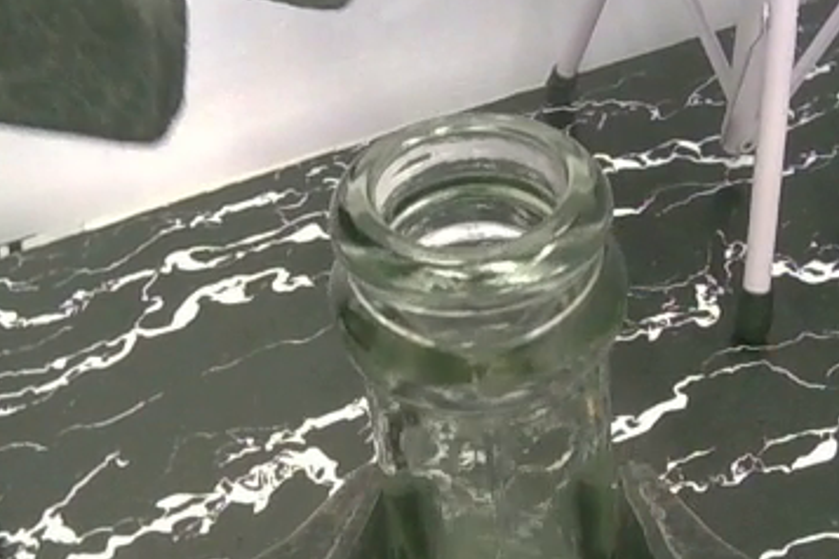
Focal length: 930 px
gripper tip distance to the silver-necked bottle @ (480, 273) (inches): 2.3
